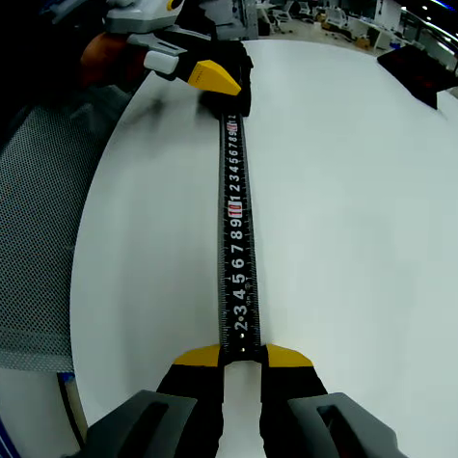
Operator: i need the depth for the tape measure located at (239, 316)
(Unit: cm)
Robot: around 11.0 centimeters
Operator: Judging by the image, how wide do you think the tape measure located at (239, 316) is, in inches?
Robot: around 0.8 inches
